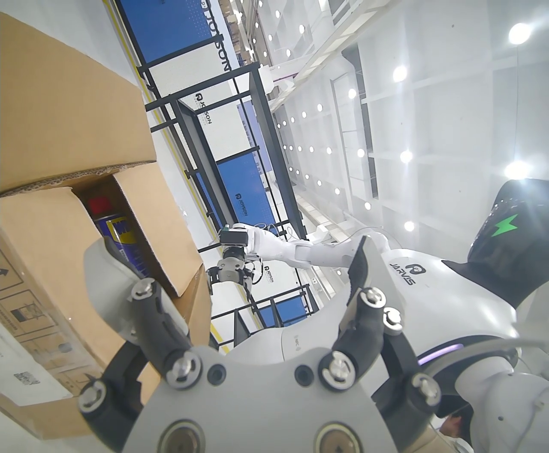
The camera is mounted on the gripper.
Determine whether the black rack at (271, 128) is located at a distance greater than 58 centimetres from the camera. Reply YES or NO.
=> YES
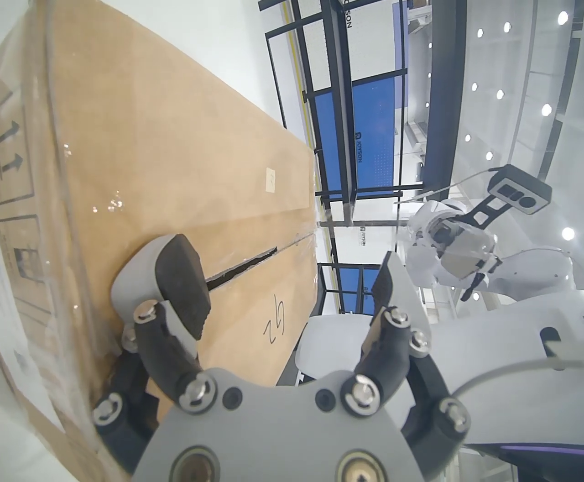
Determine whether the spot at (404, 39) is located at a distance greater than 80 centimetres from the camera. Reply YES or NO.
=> YES
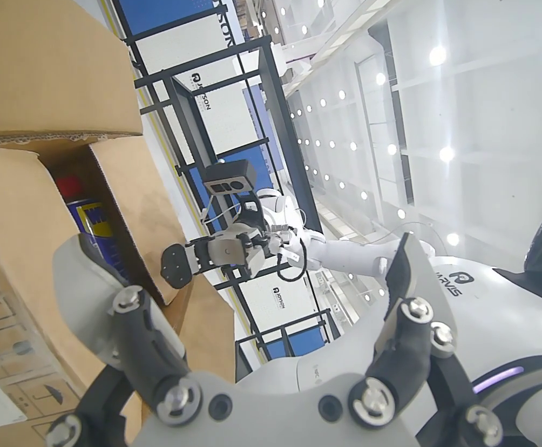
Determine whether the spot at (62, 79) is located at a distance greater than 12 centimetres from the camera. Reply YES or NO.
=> YES
